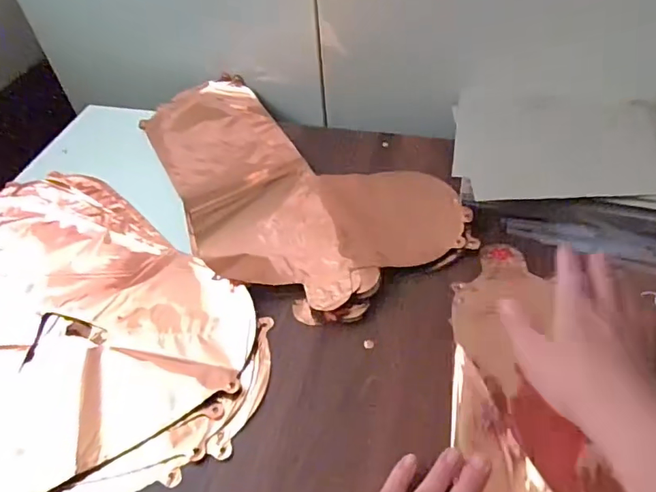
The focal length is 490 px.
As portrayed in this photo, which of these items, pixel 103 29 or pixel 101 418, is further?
pixel 103 29

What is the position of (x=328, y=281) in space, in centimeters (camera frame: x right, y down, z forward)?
(0.1, 3.3, 44.5)

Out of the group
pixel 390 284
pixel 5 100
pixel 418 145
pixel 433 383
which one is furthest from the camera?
pixel 5 100

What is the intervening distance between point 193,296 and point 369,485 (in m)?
0.223

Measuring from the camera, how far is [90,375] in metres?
0.406

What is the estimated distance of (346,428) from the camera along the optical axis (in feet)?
1.230

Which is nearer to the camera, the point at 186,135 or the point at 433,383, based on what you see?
the point at 433,383

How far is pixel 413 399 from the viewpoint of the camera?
38.5 cm

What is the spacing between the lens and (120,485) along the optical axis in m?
0.350

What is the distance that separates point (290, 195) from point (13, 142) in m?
0.692

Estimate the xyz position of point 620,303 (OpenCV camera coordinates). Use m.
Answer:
(0.205, 0.040, 0.345)

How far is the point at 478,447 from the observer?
1.161 ft

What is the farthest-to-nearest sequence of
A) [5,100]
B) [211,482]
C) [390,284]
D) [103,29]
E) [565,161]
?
1. [5,100]
2. [103,29]
3. [565,161]
4. [390,284]
5. [211,482]

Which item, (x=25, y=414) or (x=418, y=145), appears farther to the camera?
(x=418, y=145)

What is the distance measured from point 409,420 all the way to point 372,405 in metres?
0.031

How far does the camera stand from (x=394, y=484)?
33.0 cm

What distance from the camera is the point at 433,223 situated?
1.605 ft

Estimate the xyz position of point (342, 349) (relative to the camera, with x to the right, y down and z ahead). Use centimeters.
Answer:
(1.2, 8.9, 42.0)

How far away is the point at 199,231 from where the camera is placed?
0.501m

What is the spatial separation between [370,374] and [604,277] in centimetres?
19.4

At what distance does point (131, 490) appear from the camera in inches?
13.65

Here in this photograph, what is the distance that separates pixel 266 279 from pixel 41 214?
28.3cm

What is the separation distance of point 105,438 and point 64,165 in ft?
1.305
